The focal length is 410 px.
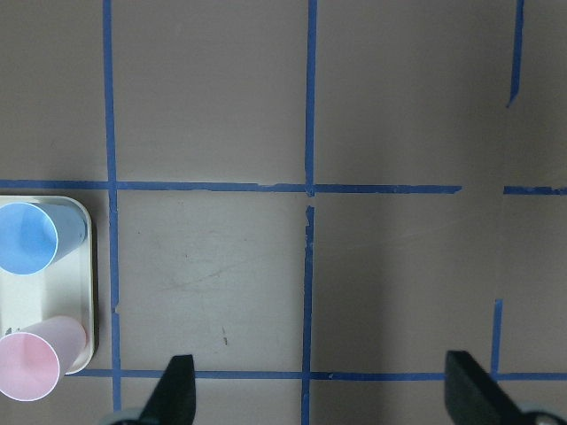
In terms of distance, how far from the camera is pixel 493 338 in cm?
52.3

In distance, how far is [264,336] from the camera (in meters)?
0.52

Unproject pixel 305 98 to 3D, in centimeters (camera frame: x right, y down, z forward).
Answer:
(1.6, -13.2, 48.3)

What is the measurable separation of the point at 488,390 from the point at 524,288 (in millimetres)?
472

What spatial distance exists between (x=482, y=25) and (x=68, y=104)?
487 millimetres

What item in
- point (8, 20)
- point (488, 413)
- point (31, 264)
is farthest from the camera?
point (8, 20)

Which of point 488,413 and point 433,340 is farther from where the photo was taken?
point 433,340

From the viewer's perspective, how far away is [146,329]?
1.686 feet

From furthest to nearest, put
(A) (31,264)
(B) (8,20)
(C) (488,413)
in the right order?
(B) (8,20), (A) (31,264), (C) (488,413)

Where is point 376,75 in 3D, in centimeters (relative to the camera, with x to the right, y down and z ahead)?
(10.0, -15.8, 48.0)

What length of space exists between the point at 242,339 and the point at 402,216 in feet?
0.82

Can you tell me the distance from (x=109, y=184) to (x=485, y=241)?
1.510 feet

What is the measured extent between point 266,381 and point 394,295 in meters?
0.20

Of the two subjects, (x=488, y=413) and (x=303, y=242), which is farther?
(x=303, y=242)

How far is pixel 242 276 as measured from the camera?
1.665 feet

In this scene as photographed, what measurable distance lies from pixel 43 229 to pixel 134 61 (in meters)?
0.22

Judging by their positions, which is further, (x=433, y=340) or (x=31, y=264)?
(x=433, y=340)

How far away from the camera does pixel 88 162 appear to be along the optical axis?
48.8cm

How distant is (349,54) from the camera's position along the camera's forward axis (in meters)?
0.48

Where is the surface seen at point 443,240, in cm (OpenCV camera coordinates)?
(18.6, 3.5, 50.6)

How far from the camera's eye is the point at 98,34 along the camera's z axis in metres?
0.47

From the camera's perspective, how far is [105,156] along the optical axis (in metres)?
0.49

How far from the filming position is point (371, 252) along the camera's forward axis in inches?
19.95
